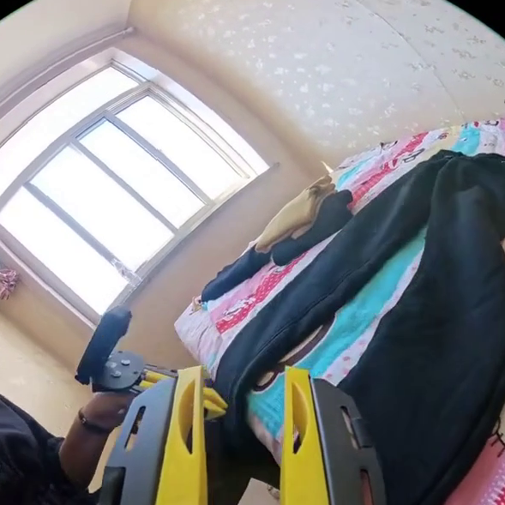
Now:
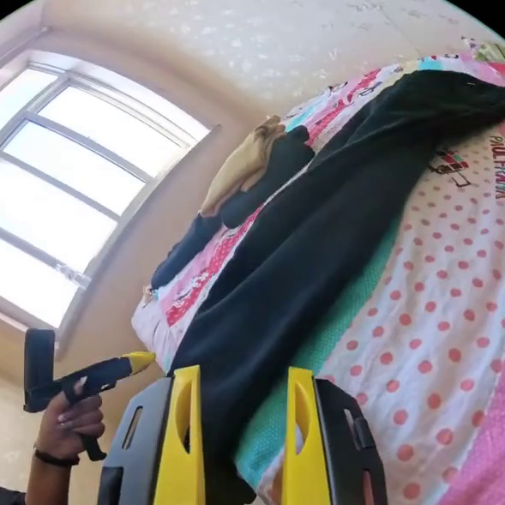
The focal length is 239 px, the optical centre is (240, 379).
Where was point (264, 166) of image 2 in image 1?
[312, 221]
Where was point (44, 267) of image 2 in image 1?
[99, 258]
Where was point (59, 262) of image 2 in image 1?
[115, 257]
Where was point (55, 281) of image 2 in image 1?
[108, 273]
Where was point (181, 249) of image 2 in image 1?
[232, 274]
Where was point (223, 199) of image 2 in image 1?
[275, 241]
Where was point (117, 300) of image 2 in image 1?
[162, 304]
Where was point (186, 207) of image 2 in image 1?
[239, 234]
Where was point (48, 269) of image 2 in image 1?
[103, 261]
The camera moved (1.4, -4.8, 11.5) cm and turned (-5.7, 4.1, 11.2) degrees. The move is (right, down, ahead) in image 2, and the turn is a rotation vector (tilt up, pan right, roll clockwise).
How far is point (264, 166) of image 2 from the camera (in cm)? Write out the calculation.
In image 1: (312, 221)
Lens distortion: too large to triangulate
Depth ≈ 39.0 cm
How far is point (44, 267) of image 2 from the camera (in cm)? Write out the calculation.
In image 1: (99, 258)
Lens distortion: too large to triangulate
Depth ≈ 115.1 cm
